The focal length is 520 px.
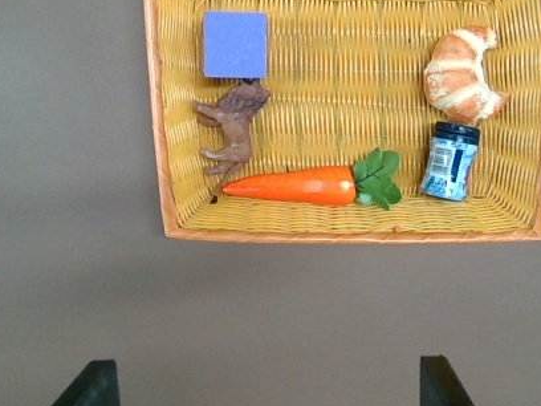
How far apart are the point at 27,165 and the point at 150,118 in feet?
0.485

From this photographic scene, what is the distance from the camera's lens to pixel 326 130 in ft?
1.827

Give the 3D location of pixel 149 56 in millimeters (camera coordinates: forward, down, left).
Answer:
(485, -139, 114)

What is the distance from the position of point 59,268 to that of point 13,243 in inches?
2.26

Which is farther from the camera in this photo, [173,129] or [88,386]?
[173,129]

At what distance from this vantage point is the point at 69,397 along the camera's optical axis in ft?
0.430

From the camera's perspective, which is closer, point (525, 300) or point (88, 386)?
point (88, 386)

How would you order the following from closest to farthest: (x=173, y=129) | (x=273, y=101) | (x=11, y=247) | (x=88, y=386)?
(x=88, y=386) < (x=173, y=129) < (x=273, y=101) < (x=11, y=247)

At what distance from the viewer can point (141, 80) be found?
1.834 ft

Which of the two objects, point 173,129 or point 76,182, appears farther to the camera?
point 76,182

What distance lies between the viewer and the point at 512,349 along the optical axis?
1.933 ft

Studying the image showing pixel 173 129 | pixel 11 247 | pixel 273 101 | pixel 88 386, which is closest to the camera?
pixel 88 386

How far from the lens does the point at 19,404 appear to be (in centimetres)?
63.2

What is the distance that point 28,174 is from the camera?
584 millimetres

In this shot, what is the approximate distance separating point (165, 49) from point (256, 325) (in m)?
0.319

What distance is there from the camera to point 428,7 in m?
0.524

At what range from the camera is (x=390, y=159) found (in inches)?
20.41

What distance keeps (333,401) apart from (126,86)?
429 millimetres

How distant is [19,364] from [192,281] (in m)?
0.228

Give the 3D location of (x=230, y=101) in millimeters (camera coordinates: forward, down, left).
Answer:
(527, -105, 41)

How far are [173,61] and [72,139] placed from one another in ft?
0.506

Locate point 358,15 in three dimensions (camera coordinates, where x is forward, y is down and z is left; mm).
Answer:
(531, -200, -94)

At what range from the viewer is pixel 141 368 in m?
0.616
